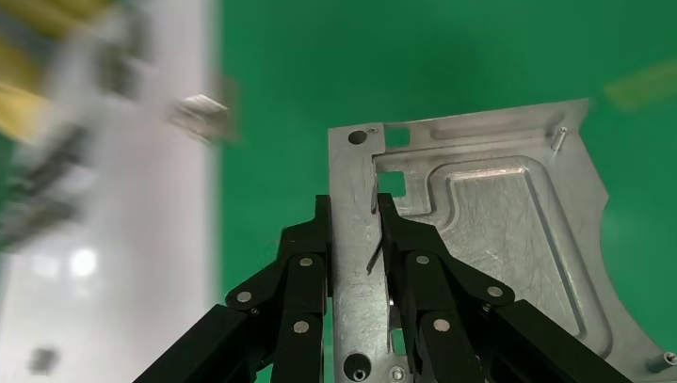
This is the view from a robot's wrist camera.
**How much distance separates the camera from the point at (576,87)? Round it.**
I'd say 29 centimeters.

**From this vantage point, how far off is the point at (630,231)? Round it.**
About 25 centimeters from the camera.

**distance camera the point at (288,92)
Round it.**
I'd say 38 centimeters.

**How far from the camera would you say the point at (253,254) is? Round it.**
The camera is 33 centimeters from the point at (253,254).

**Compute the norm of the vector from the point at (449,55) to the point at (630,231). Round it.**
Straight line: 18 centimeters.

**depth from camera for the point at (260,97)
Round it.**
Maybe 39 centimeters.

